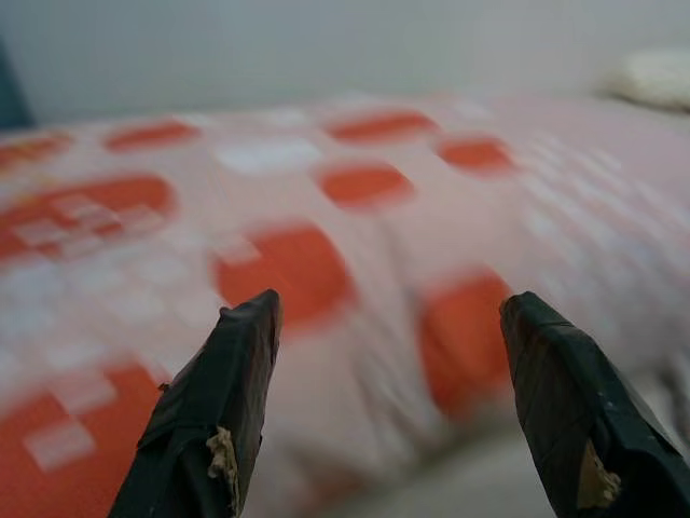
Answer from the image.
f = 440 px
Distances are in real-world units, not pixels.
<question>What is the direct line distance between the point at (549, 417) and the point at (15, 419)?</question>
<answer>20.5 cm</answer>
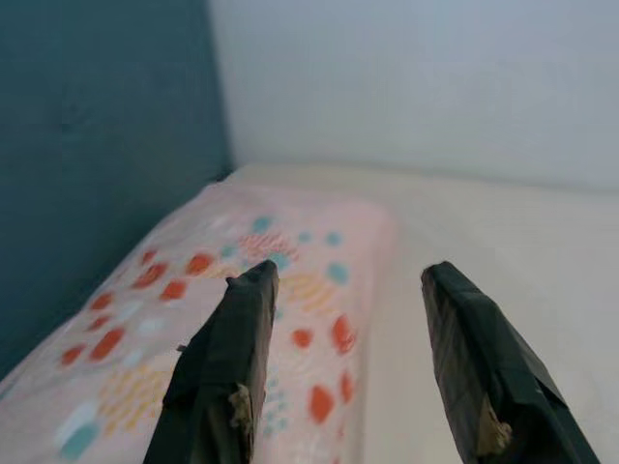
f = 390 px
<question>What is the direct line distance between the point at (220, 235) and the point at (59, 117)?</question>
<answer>24.6 cm</answer>
